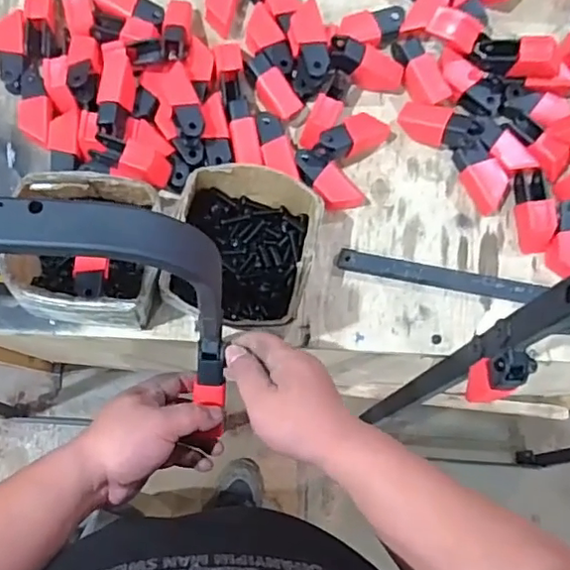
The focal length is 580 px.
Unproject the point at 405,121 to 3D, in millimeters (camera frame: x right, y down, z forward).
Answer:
(126, -174, 718)

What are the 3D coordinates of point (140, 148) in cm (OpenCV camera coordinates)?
(-15.8, -13.9, 62.8)

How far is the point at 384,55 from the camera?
2.362 ft

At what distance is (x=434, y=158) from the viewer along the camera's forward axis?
2.417 feet

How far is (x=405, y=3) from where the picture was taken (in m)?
0.784

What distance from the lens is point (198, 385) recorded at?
0.496 m

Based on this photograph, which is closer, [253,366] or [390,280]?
[253,366]

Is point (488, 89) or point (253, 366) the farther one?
point (488, 89)

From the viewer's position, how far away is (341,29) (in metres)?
0.733

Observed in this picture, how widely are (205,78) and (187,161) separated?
10.0cm

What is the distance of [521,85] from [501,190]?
0.409 feet

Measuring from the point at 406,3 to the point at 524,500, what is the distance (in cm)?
112.0

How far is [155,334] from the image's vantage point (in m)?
0.632

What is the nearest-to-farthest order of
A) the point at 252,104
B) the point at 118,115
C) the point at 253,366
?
1. the point at 253,366
2. the point at 118,115
3. the point at 252,104

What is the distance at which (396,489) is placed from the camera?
0.399 metres

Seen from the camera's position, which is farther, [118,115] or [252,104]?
[252,104]

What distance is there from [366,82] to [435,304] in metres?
0.264

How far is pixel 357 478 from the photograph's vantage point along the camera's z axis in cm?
41.5

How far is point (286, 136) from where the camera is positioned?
69.8 cm

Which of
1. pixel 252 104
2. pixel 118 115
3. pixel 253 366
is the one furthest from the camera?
pixel 252 104

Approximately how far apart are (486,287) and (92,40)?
515 mm

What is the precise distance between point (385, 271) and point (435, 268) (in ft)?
0.176

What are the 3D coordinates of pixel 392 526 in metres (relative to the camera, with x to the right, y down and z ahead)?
(0.070, 0.168, 0.393)
